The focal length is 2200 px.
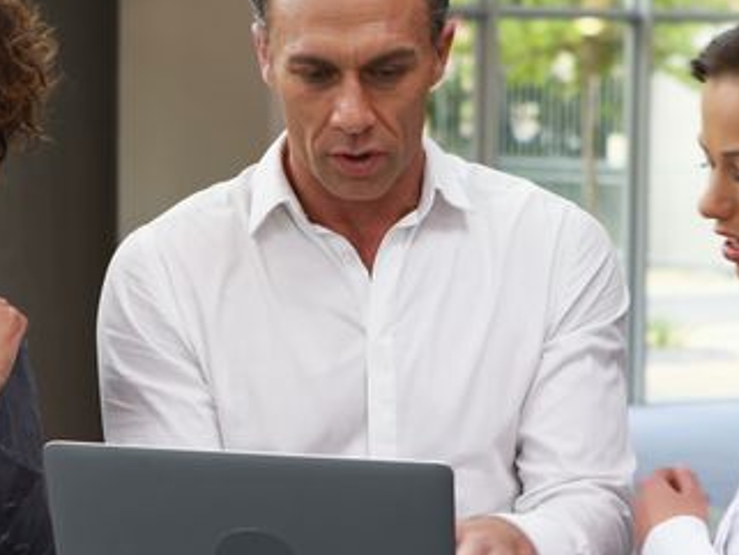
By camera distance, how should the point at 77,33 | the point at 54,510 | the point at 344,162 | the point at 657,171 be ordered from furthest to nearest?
the point at 657,171 > the point at 77,33 > the point at 344,162 > the point at 54,510

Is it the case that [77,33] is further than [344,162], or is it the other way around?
[77,33]

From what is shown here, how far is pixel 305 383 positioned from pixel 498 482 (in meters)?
0.30

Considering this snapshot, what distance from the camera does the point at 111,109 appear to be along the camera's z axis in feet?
32.0

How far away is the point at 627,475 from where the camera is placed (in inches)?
120

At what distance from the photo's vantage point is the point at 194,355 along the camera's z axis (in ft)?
10.1

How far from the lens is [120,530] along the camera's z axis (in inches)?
98.1

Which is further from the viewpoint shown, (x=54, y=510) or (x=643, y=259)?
(x=643, y=259)

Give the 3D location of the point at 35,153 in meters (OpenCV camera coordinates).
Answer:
(-1.44, -0.54, 9.45)

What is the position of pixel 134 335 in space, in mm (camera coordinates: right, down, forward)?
(-327, 80, 3055)

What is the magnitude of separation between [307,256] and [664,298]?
14.2 metres

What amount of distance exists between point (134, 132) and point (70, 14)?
3.02m

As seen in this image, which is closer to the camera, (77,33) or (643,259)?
(77,33)

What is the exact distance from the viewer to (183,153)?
1227cm

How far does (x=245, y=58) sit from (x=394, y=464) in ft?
32.1

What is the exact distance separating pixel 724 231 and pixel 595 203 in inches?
570

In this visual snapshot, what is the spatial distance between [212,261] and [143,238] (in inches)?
4.1

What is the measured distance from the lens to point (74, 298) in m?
9.67

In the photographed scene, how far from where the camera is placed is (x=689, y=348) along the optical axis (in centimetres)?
1716

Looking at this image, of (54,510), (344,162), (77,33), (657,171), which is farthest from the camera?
(657,171)

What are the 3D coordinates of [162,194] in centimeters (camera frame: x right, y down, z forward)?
(-118, -47, 1247)

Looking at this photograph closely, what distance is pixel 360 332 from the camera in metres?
3.11

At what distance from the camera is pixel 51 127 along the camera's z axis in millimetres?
9513
